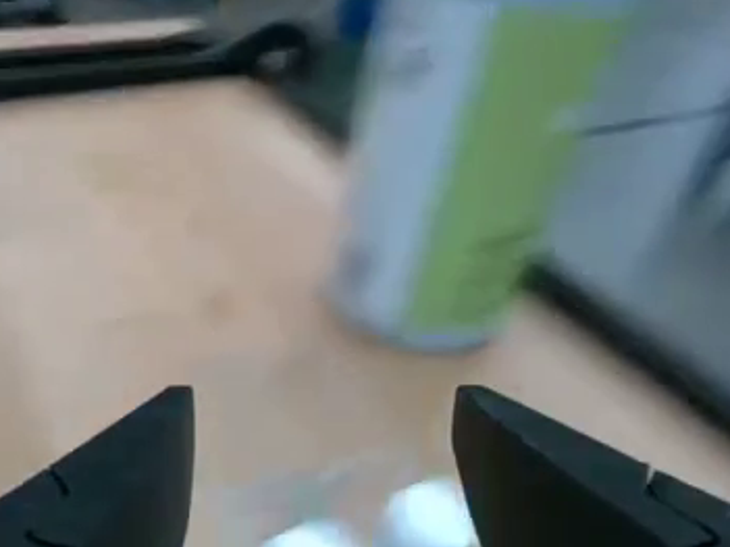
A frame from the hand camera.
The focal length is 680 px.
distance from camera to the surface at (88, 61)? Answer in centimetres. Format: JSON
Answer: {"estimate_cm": 59.5}
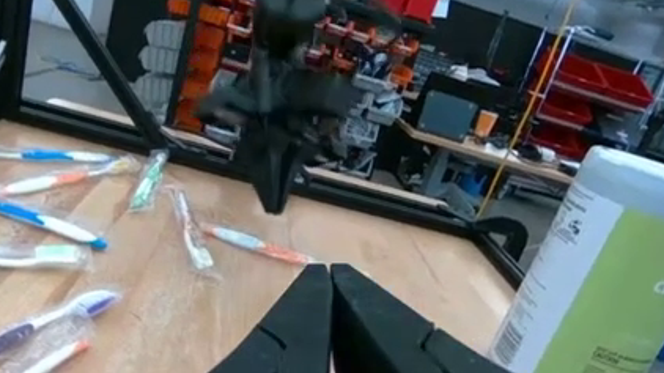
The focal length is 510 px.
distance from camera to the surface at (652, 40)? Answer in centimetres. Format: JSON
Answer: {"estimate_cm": 515.1}
